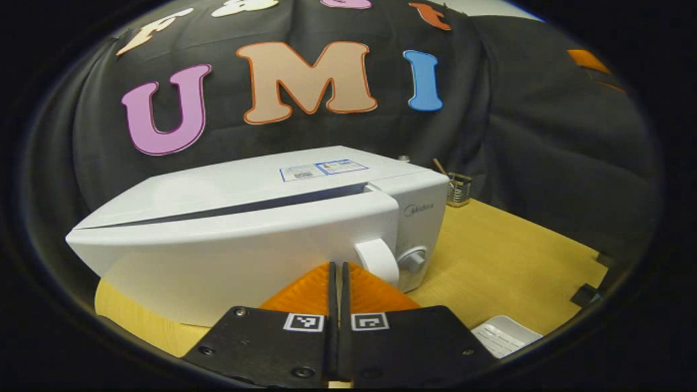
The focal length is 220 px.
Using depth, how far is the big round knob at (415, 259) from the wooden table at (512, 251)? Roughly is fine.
32 cm
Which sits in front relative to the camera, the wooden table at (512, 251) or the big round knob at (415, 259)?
The big round knob
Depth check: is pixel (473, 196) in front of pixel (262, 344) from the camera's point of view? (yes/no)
No
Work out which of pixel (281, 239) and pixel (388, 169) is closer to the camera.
Pixel (281, 239)
